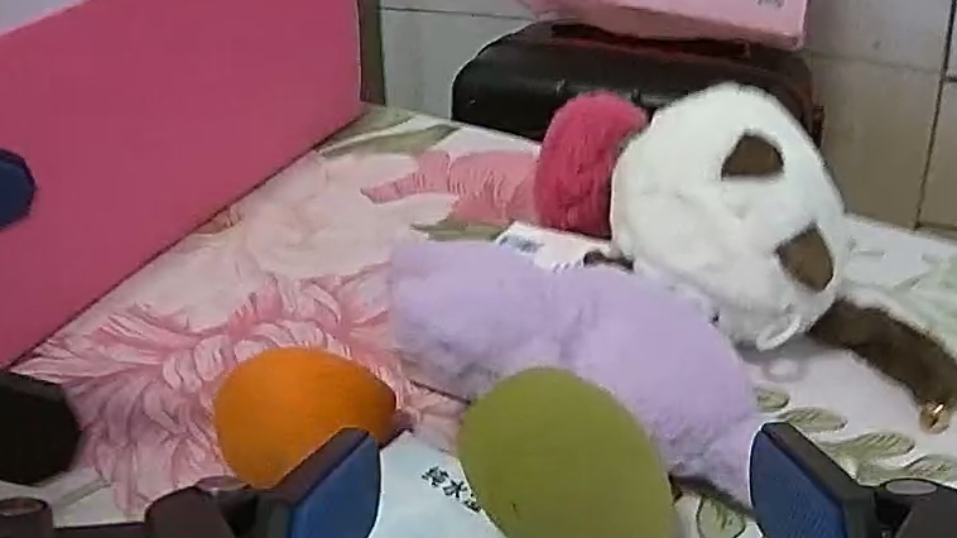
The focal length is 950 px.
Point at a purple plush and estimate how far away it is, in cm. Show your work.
Pixel: (480, 311)
Edges: (391, 278), (761, 414)
Apparent size = √((761 - 391)² + (414 - 278)²) = 394 px
Actual size ≈ 10.2 cm
Depth = focal length × actual size / apparent size = 950 × 10.2 / 394 = 24.6 cm
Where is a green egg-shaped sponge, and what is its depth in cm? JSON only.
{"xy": [571, 476], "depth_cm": 19.5}
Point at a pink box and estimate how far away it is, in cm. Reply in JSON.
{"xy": [157, 54], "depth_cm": 32.3}
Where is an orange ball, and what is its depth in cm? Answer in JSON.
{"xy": [283, 402], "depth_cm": 23.2}
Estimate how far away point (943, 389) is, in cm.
27.5
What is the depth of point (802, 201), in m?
0.275
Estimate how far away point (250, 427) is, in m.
0.233
